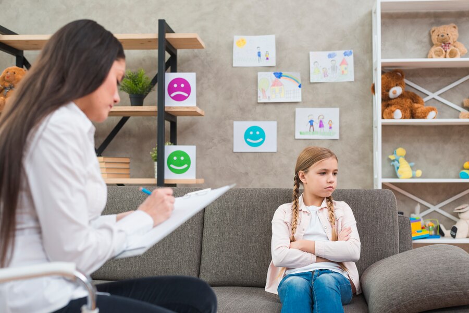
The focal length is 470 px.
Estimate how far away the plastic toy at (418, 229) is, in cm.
312.7
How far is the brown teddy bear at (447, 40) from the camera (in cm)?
324.8
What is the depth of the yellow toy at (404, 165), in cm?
328.7
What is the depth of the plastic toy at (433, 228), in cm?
325.6
